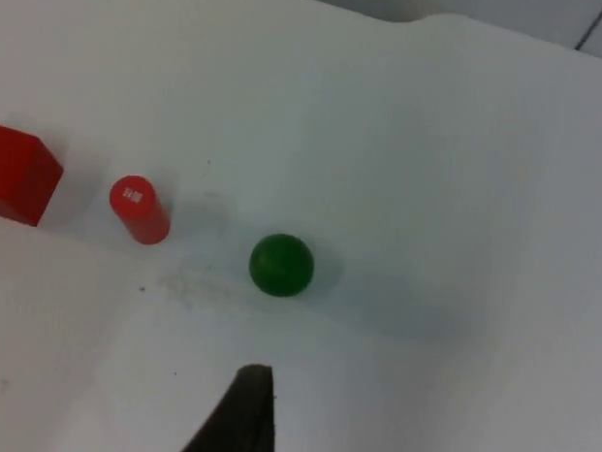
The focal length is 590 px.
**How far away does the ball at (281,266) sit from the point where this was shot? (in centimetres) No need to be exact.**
39

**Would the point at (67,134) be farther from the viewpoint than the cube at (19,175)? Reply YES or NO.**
YES

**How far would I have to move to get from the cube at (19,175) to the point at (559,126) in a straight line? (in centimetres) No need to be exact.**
40

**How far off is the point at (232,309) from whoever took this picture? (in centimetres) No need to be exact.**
41

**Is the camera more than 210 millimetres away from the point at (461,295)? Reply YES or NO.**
YES

